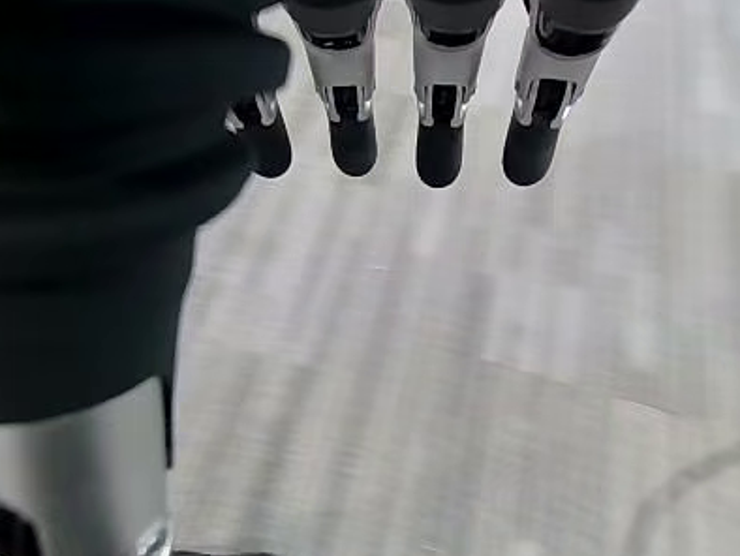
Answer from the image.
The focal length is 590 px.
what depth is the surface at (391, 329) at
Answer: around 76.7 cm
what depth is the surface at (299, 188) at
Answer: around 87.4 cm
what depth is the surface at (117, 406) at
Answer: around 6.6 cm
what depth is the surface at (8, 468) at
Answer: around 6.4 cm
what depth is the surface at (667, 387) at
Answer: around 76.1 cm
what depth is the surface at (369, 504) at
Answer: around 65.0 cm
